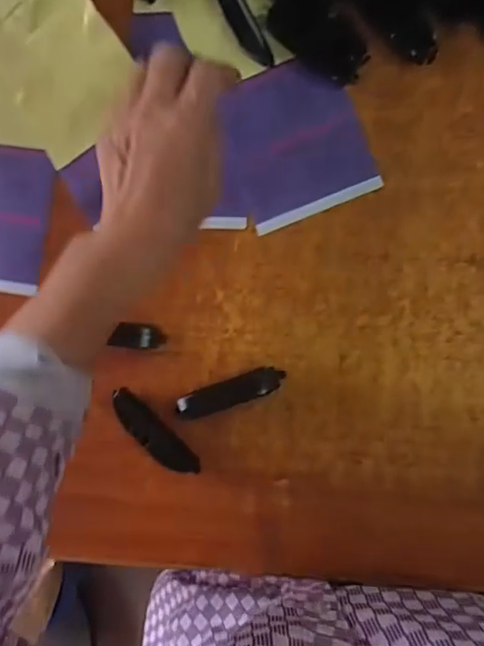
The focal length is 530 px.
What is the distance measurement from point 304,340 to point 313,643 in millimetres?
188

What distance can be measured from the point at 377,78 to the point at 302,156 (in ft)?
0.245

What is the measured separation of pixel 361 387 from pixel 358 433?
32mm

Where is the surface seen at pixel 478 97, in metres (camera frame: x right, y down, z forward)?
(0.167, -0.159, 0.381)

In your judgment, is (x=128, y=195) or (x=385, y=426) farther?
(x=385, y=426)

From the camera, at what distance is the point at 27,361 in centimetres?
26.0

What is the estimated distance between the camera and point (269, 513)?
1.236ft

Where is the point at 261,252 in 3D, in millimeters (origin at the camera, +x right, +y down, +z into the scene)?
(14, -52, 390)

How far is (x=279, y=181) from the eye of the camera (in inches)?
15.45

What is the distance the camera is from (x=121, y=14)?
1.329ft

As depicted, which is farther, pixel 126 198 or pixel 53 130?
pixel 53 130

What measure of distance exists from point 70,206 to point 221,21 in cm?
18.1

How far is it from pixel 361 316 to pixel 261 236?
0.093 metres

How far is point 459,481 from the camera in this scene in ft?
1.209

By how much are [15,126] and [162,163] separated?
179 mm

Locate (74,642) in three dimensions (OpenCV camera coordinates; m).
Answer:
(-0.279, 0.531, 0.863)

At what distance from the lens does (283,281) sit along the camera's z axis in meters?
0.386

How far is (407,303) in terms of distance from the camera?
0.377 m

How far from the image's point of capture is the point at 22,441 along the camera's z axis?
0.860 feet

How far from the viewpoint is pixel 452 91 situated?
1.253 feet
